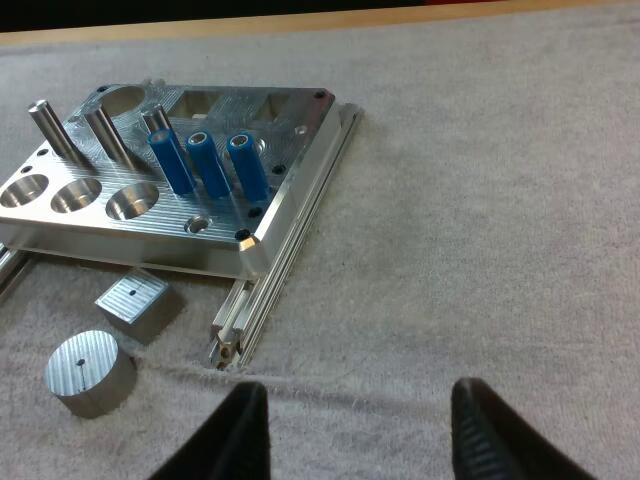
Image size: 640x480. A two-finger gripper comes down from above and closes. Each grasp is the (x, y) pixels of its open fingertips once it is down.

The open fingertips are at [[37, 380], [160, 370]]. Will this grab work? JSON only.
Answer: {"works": true}

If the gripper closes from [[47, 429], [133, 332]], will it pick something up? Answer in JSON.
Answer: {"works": false, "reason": "blocked"}

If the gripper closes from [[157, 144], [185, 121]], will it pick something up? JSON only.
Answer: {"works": false, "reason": "misses"}

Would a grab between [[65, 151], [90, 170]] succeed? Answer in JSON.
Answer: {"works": false, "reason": "misses"}

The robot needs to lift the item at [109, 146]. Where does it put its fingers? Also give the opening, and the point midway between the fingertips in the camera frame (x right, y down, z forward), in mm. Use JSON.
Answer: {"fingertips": [[91, 151], [127, 128]], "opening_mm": 34, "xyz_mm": [-175, -88, 492]}

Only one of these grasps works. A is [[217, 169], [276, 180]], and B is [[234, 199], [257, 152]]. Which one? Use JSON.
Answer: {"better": "B", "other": "blocked"}

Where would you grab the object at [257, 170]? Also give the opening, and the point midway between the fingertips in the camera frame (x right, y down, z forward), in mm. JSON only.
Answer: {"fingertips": [[241, 192], [262, 159]], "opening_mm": 36, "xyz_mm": [-52, -51, 420]}

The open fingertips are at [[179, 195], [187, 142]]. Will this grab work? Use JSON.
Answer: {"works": false, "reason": "blocked"}

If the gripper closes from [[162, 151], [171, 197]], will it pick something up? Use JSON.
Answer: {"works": true}

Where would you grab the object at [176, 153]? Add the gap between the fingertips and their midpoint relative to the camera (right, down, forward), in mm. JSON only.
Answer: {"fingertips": [[155, 175], [197, 164]], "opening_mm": 31, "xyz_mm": [-110, -58, 443]}

